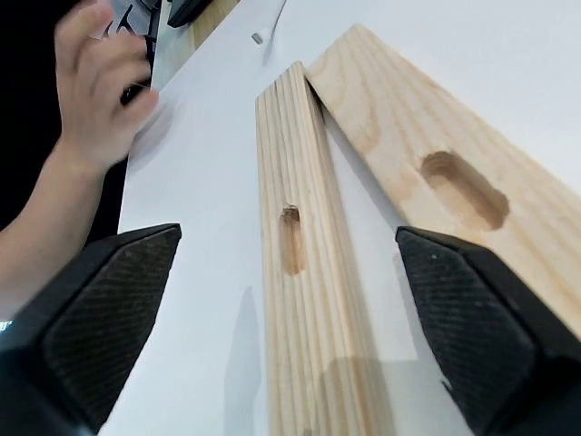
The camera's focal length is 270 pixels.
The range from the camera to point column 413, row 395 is 9 cm.
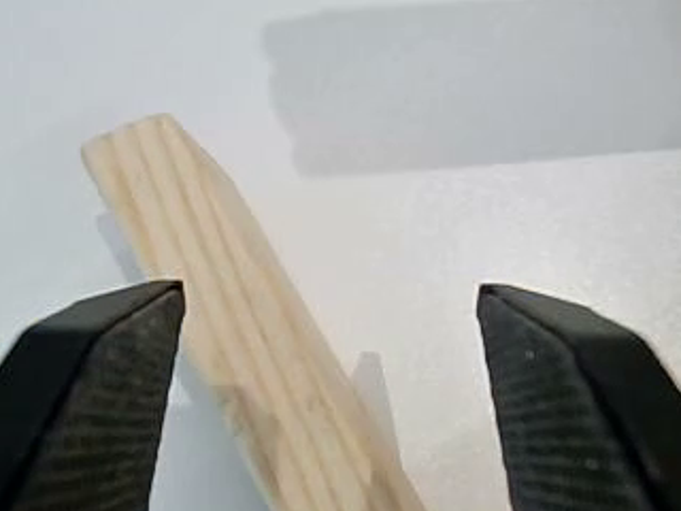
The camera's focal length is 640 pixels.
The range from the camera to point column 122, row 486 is 8 cm.
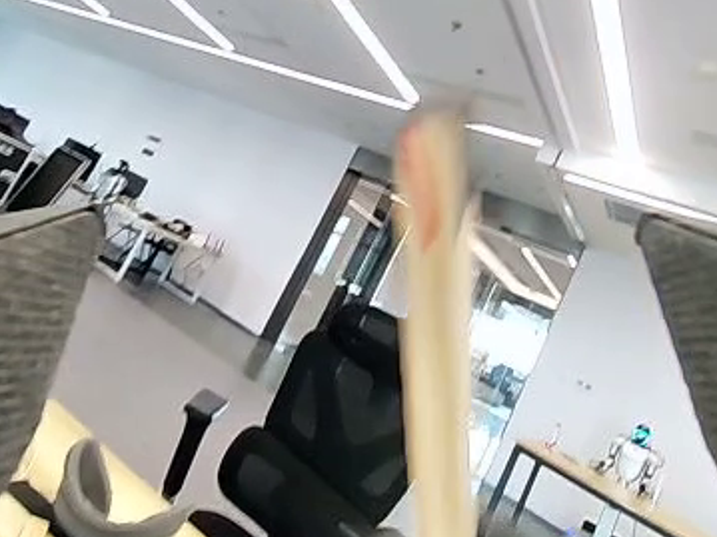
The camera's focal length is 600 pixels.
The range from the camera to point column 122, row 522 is 76 cm.
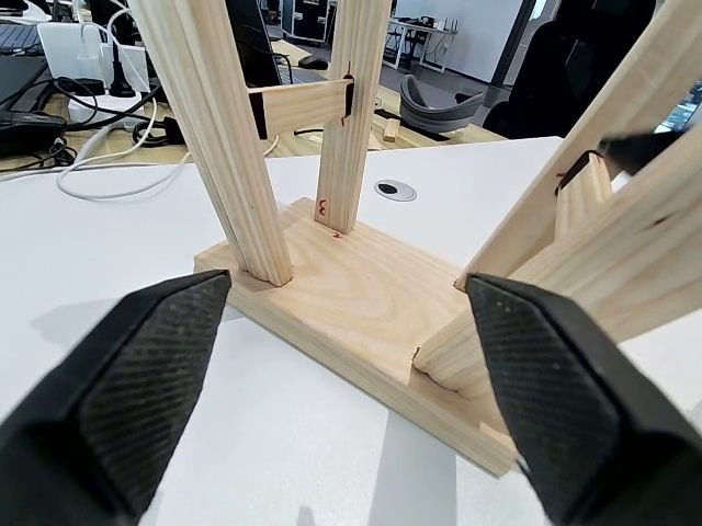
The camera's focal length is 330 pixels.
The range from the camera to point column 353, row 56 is 22 cm.
